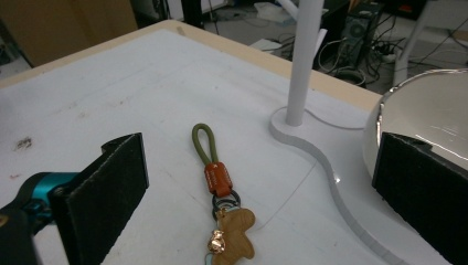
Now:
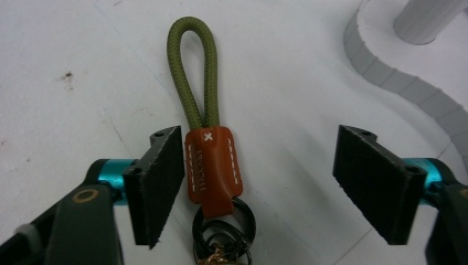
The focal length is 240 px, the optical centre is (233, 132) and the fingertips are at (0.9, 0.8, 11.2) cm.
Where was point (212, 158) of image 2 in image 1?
[218, 173]
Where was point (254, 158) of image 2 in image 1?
[236, 176]
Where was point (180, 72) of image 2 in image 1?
[198, 144]
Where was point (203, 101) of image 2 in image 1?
[210, 154]
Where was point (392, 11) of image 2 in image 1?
[284, 116]
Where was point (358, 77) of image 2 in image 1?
[276, 141]
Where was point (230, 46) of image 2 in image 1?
[219, 134]
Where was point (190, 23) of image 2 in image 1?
[201, 125]
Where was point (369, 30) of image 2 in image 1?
[276, 123]
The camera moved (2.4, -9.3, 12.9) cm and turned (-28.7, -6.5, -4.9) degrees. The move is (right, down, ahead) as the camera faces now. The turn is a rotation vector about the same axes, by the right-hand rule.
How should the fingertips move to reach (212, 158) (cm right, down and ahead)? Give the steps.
Match in image 1: (218, 173)
Lens distortion: small
Without the rotation = (218, 173) rotated by (28.7, 6.5, 4.9) degrees = (248, 49)
Shift in y = 49 - 158 = -109 px
Pixels from centre = 49 - 132 = -83 px
Depth = (focal length * move down - pixels from centre * move ahead) / shift = (240 * (-9.3) - (-83) * 12.9) / (-109) = (-2232 - (-1070.7)) / (-109) = -1161.3 / (-109) = 10.7 cm
Right of the camera = (x - centre x) * depth / focal length = (212 - 233) * 10.7 / 240 = -0.9 cm
Down from the camera = (y - centre y) * depth / focal length = (158 - 132) * 10.7 / 240 = 1.2 cm
Offset = (right, down, depth) - fingertips = (-0.9, 1.2, 10.7) - (0.9, 0.8, 11.2) = (-1.8, 0.4, -0.5) cm
Would the fingertips close on that exact spot? yes
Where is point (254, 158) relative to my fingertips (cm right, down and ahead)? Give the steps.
Match in image 1: (236, 176)
Lens distortion: small
Without the rotation = (236, 176) rotated by (28.7, 6.5, 4.9) degrees = (266, 54)
Shift in y = 54 - 158 = -104 px
Pixels from centre = 54 - 132 = -78 px
Depth = (focal length * move down - pixels from centre * move ahead) / shift = (240 * (-9.3) - (-78) * 12.9) / (-104) = (-2232 - (-1006.2)) / (-104) = -1225.8 / (-104) = 11.8 cm
Right of the camera = (x - centre x) * depth / focal length = (254 - 233) * 11.8 / 240 = 1.0 cm
Down from the camera = (y - centre y) * depth / focal length = (158 - 132) * 11.8 / 240 = 1.3 cm
Offset = (right, down, depth) - fingertips = (1.0, 1.3, 11.8) - (0.9, 0.8, 11.2) = (0.1, 0.5, 0.6) cm
Would the fingertips close on that exact spot? yes
